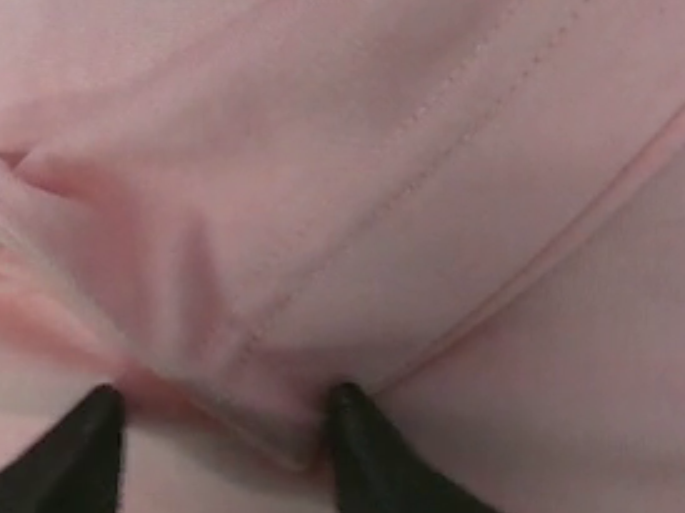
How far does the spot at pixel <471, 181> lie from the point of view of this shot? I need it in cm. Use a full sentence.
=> From where the picture was taken, the spot at pixel <471, 181> is about 14.0 cm away.
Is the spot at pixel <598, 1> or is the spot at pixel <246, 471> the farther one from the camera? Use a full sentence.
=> Comparing the spot at pixel <246, 471> and the spot at pixel <598, 1>, the more distant object is the spot at pixel <246, 471>.
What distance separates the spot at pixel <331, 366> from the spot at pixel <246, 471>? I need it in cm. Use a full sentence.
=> Between the spot at pixel <331, 366> and the spot at pixel <246, 471>, the distance is 2.4 cm.
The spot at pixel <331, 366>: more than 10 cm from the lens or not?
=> Yes
